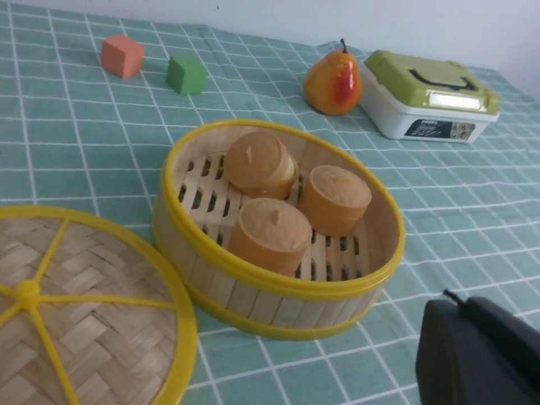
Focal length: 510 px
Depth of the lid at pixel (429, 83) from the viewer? 71.1 cm.
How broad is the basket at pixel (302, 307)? 19.3 cm.
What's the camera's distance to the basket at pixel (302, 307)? 36.9 cm.
